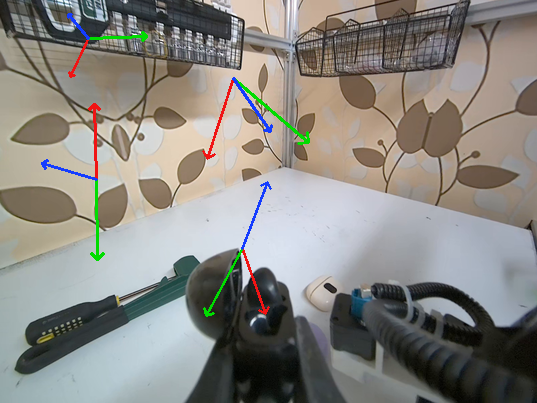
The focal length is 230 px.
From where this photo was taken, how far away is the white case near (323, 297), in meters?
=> 0.310m
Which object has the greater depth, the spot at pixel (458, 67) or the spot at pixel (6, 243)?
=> the spot at pixel (458, 67)
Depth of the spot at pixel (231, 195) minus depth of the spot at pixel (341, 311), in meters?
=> 0.478m
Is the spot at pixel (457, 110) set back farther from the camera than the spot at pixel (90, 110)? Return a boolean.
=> true
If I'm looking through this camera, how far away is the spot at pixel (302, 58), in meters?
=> 0.762m
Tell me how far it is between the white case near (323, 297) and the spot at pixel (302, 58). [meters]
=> 0.734m
